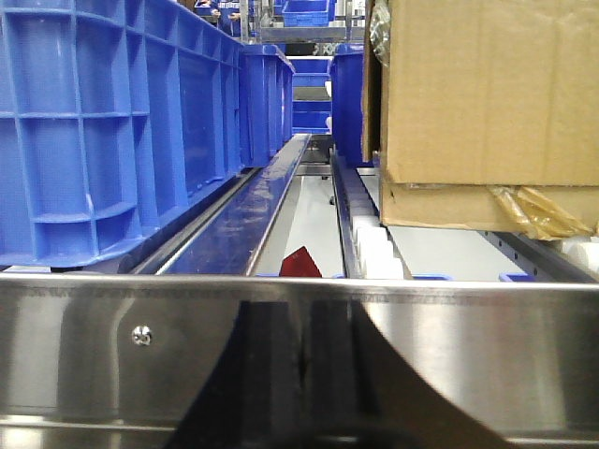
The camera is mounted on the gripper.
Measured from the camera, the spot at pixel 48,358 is 7.9 in away.
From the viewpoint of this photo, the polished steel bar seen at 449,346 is 7.6 in away.
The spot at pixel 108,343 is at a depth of 7.7 in.
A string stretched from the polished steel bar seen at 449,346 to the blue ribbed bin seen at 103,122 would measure 8.5 in.
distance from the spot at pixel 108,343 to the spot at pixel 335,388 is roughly 5.6 in
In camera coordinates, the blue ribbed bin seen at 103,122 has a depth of 10.5 in.
